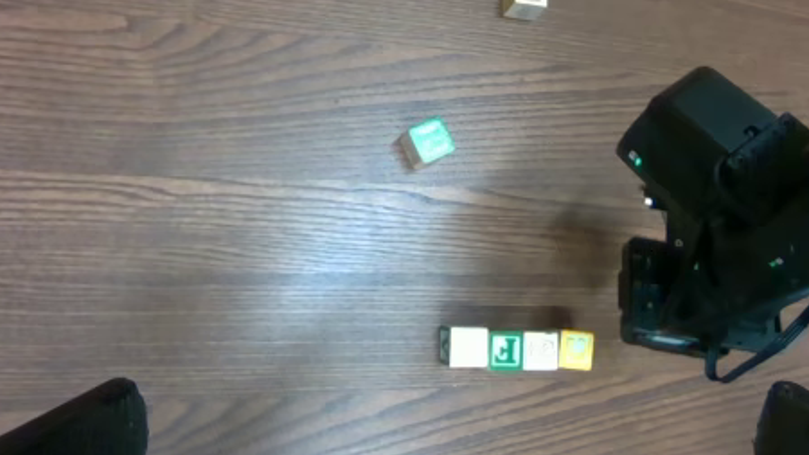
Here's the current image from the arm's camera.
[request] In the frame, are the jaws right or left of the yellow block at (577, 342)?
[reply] left
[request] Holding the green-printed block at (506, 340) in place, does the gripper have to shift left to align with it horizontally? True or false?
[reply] false
